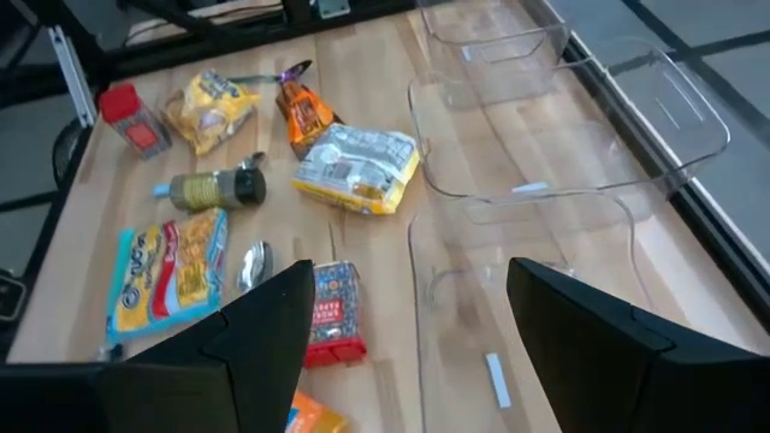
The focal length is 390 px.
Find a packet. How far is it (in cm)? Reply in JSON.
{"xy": [170, 266], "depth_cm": 40.1}
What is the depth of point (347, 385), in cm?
35.1
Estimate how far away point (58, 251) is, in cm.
48.6
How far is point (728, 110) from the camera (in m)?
1.502
